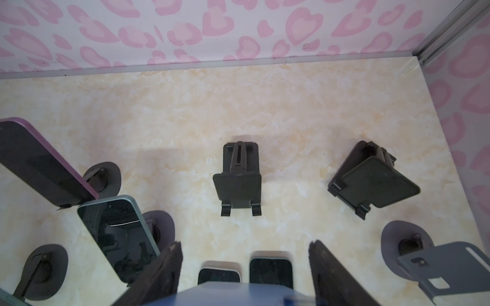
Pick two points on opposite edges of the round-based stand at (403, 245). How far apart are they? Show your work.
Actual size ≈ 8.3 cm
Opposite edges: (389, 268), (416, 225)
Apparent size = √((416 − 389)² + (268 − 225)²) = 51 px
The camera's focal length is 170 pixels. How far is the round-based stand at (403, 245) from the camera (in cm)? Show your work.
Depth = focal length × actual size ÷ apparent size = 170 × 8.3 ÷ 51 = 27.7 cm
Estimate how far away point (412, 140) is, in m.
0.333
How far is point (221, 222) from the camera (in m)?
0.311
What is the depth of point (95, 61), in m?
0.432
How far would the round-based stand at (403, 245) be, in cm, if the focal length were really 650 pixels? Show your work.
Depth = focal length × actual size ÷ apparent size = 650 × 8.3 ÷ 51 = 105.8 cm
